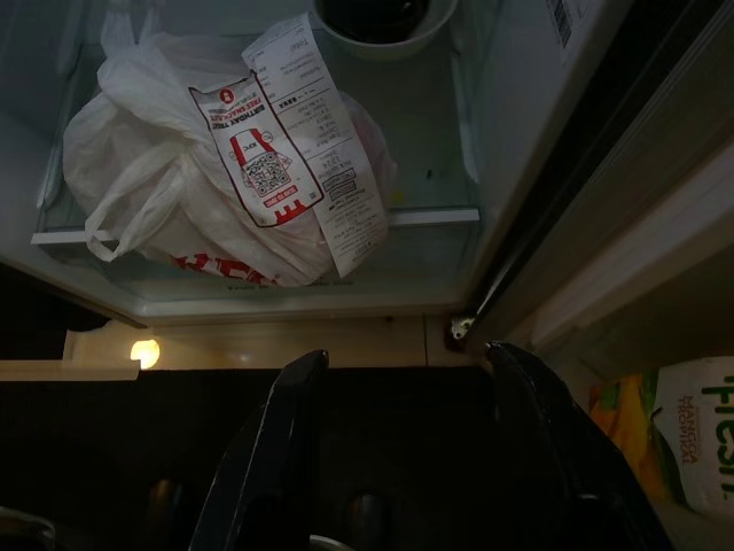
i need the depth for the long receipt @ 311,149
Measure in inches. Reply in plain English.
Estimated at 13.1 in.

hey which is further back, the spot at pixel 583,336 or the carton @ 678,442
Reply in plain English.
That would be the spot at pixel 583,336.

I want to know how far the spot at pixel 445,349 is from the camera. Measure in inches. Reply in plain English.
The depth is 28.0 in.

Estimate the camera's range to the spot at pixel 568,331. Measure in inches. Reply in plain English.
11.7 in, roughly.

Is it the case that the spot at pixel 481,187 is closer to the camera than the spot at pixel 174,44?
No

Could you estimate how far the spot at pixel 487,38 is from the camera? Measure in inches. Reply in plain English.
15.6 in from the camera.

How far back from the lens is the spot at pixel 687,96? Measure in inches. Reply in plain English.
Roughly 6.4 in.

